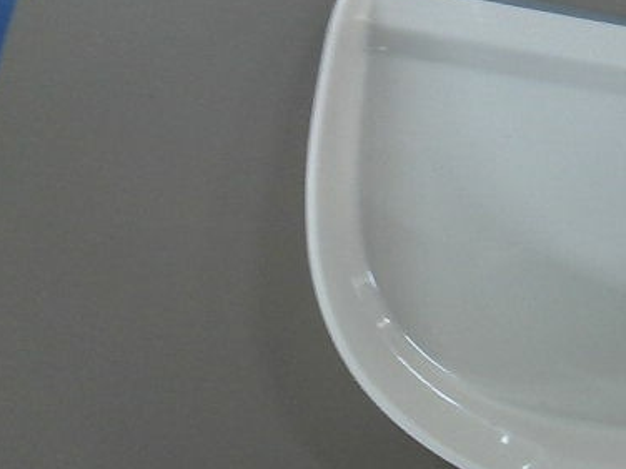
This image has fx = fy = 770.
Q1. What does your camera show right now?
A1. A glossy white dish with a raised rim and a rounded corner sits on a plain grey surface, partly cut off by the edge of the view.

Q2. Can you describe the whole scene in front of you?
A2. A shiny white dish with a raised rim fills much of the right side of the view and runs out of frame, and no food or other items can be seen in the visible part of it. The left side is mostly a plain grey surface, with a bit of blue at the upper left corner.

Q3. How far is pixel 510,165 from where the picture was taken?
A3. 11.0 inches

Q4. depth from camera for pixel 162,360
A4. 11.8 inches

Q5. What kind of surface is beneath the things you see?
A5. A plain, smooth grey surface.

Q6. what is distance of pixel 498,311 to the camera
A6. 11.1 inches

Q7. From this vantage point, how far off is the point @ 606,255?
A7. 10.8 inches

